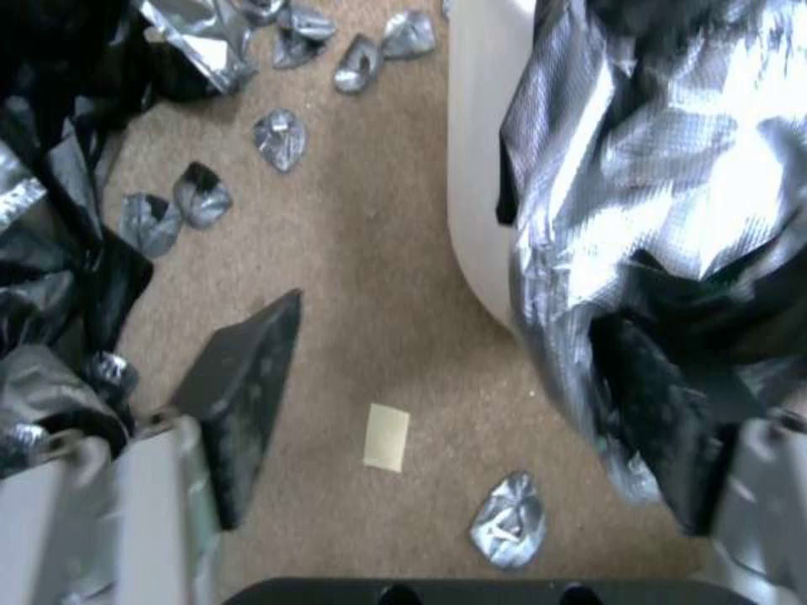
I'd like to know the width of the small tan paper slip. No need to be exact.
4 cm
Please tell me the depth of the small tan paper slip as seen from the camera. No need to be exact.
36 cm
